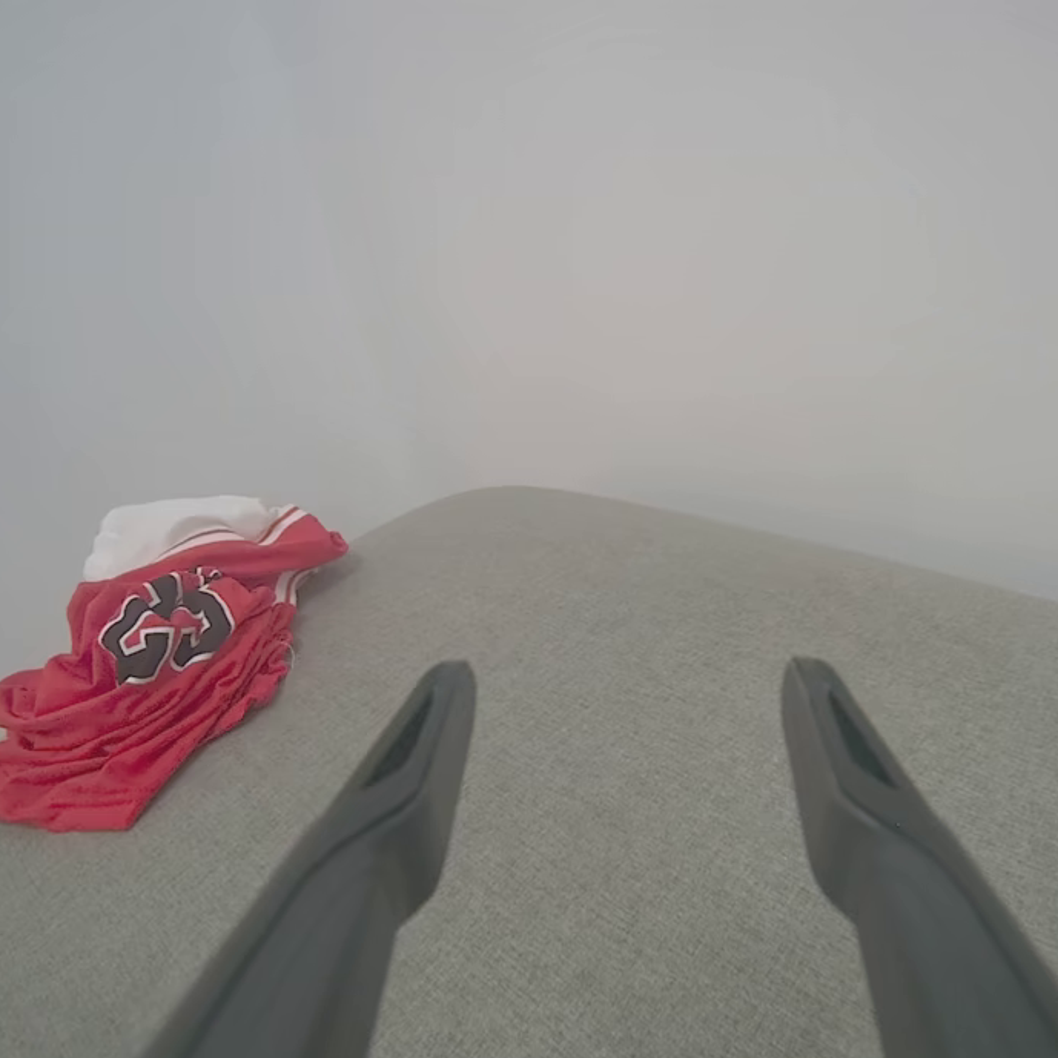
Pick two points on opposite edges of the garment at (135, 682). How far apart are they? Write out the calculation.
Real span ≈ 21.3 cm
Edge pixels: (38, 824), (259, 504)
Apparent span = sqrt((259 - 38)^2 + (824 - 504)^2) = 389 px
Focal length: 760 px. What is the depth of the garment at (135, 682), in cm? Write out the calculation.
Depth = focal length * real span / apparent span = 760 * 21.3 / 389 = 41.6 cm
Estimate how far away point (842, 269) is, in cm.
51.5
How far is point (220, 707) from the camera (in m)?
0.393
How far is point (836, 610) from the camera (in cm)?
39.9
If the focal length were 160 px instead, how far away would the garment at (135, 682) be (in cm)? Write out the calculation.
Depth = focal length * real span / apparent span = 160 * 21.3 / 389 = 8.8 cm
